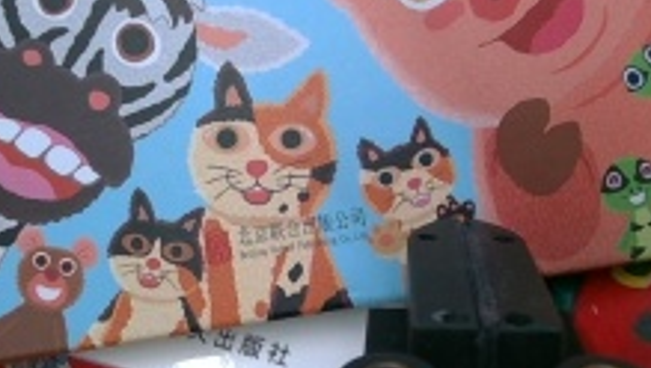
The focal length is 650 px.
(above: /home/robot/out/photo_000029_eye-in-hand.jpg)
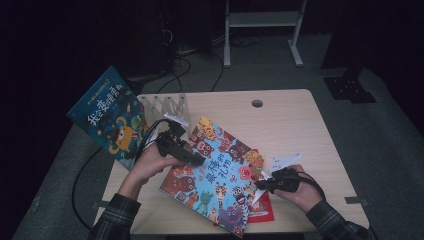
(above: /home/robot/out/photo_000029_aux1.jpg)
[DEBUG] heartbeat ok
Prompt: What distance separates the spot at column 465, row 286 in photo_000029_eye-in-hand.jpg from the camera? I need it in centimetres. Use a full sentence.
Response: The camera depth at the spot at column 465, row 286 in photo_000029_eye-in-hand.jpg is 8 centimetres.

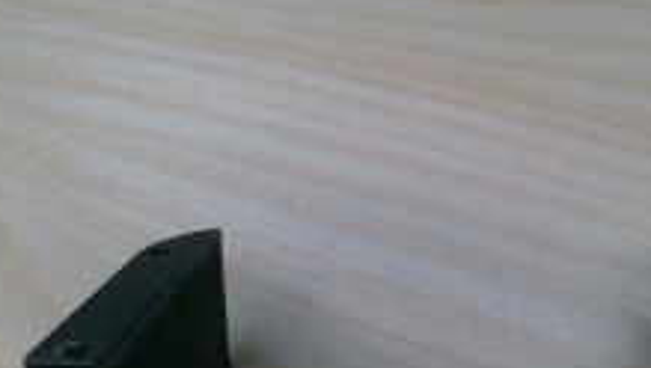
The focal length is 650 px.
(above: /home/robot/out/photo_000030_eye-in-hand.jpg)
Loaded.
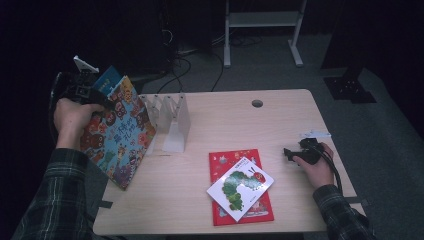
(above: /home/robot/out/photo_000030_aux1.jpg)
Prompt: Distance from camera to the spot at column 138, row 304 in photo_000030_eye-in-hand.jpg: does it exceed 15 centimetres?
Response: No

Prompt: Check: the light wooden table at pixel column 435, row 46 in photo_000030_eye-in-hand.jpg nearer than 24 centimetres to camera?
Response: Yes

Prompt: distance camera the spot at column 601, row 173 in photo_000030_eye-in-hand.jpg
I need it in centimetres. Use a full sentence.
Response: The spot at column 601, row 173 in photo_000030_eye-in-hand.jpg is at a depth of 12 centimetres.

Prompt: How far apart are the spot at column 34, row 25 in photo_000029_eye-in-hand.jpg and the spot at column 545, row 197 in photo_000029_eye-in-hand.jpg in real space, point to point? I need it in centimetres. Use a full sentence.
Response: Taking depth into account, the spot at column 34, row 25 in photo_000029_eye-in-hand.jpg and the spot at column 545, row 197 in photo_000029_eye-in-hand.jpg are 9 centimetres apart.

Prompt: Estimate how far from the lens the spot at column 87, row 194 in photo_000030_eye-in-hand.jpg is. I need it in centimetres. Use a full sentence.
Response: The spot at column 87, row 194 in photo_000030_eye-in-hand.jpg sits 12 centimetres from the camera.

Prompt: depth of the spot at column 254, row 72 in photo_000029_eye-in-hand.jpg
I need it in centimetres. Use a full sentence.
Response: From where the picture was taken, the spot at column 254, row 72 in photo_000029_eye-in-hand.jpg is about 11 centimetres away.

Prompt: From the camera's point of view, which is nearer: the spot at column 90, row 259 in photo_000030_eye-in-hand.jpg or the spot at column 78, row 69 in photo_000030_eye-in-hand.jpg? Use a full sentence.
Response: Of the spot at column 90, row 259 in photo_000030_eye-in-hand.jpg and the spot at column 78, row 69 in photo_000030_eye-in-hand.jpg, the shallower in depth is the spot at column 90, row 259 in photo_000030_eye-in-hand.jpg.

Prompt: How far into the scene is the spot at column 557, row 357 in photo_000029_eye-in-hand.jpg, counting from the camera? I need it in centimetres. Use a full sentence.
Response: Measured from the camera, the spot at column 557, row 357 in photo_000029_eye-in-hand.jpg is 7 centimetres away.

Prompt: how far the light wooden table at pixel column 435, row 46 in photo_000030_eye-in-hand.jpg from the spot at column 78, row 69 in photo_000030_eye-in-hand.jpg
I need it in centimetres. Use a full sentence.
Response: Going straight from the light wooden table at pixel column 435, row 46 in photo_000030_eye-in-hand.jpg to the spot at column 78, row 69 in photo_000030_eye-in-hand.jpg covers 7 centimetres.

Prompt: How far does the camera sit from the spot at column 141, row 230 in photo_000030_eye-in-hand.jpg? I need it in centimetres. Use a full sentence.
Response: From the lens, the spot at column 141, row 230 in photo_000030_eye-in-hand.jpg is about 12 centimetres away.

